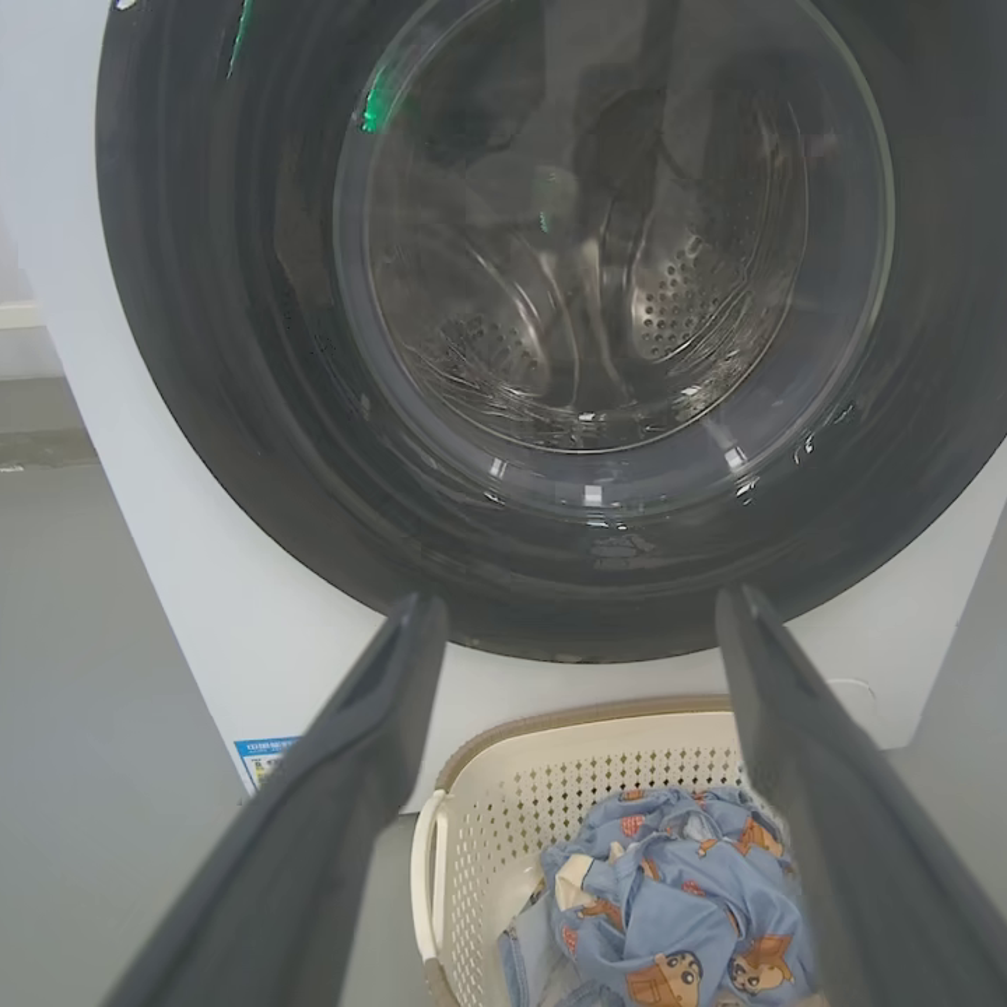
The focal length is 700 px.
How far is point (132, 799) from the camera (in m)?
0.600
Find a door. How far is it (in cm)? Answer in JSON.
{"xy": [167, 351], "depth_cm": 32.6}
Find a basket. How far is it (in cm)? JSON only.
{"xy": [544, 799], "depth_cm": 54.4}
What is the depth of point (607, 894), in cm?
46.6
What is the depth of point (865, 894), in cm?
6.4
